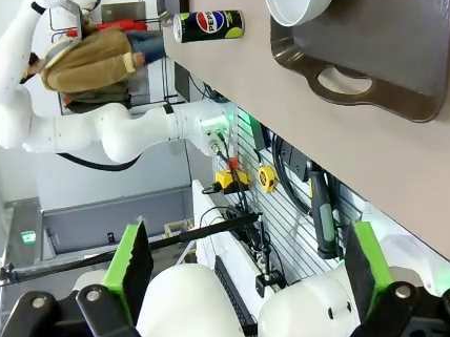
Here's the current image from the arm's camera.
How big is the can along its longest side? Estimated 4.8 in.
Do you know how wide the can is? Somewhere near 1.9 in.
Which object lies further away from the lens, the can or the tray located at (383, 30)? The can lies farther out.
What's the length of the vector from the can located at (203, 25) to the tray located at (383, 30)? About 13.6 in apart.
